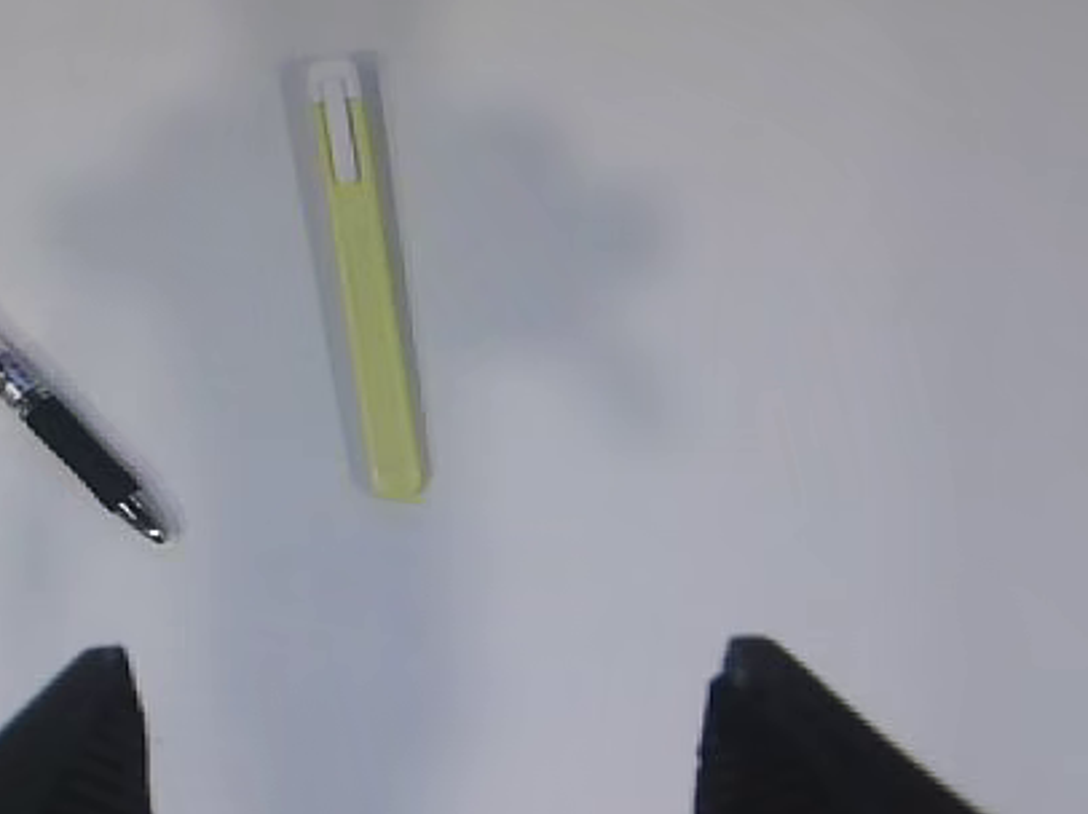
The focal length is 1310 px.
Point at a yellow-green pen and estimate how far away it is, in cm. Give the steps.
Location: (363, 255)
Endpoints: (336, 59), (399, 499)
Apparent size = sqrt((399 - 336)**2 + (499 - 59)**2) = 444 px
True size ~ 12.8 cm
Depth = focal length * true size / apparent size = 1310 * 12.8 / 444 = 37.8 cm
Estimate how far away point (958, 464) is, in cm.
36.4
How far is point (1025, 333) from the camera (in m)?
0.36
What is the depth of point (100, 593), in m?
0.39
